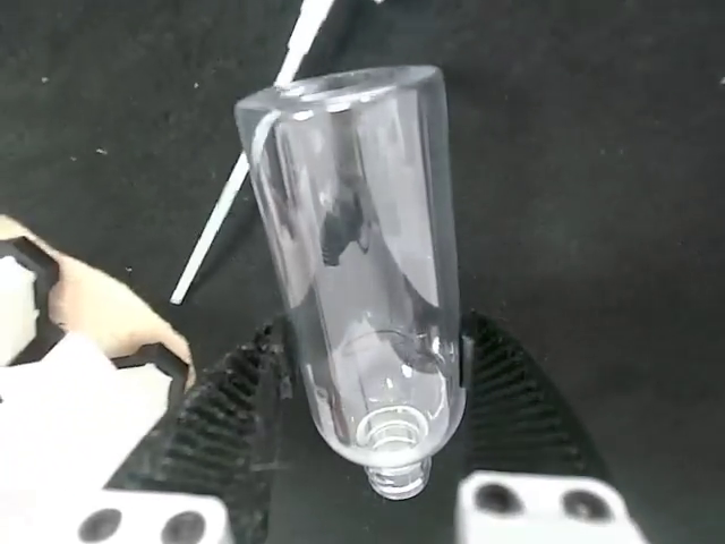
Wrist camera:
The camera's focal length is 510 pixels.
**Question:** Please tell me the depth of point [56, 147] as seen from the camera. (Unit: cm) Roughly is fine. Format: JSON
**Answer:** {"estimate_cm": 14}

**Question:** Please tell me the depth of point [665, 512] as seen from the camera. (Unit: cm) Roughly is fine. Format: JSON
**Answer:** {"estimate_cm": 18}

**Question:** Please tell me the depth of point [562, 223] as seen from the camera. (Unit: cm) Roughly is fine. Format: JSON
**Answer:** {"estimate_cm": 14}

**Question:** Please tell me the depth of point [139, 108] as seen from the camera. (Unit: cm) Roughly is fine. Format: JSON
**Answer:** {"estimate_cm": 14}

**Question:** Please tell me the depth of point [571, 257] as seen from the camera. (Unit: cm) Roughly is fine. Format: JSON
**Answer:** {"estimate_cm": 14}

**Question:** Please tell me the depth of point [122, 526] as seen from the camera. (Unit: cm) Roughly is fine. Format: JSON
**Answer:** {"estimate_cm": 7}

